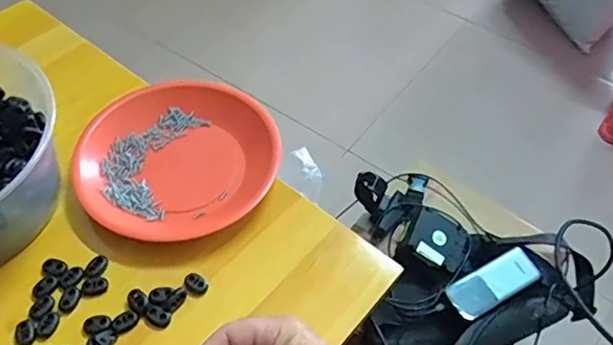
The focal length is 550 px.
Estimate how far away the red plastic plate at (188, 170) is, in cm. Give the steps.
Edges: (71, 164), (280, 164)
Actual size ≈ 20.7 cm
Apparent size = 280 − 71 = 209 px
Depth = focal length × actual size / apparent size = 550 × 20.7 / 209 = 54.5 cm
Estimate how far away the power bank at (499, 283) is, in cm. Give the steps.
Edges: (454, 306), (531, 260)
Actual size ≈ 12.1 cm
Apparent size = √((531 − 454)² + (306 − 260)²) = 90 px
Depth = focal length × actual size / apparent size = 550 × 12.1 / 90 = 73.9 cm
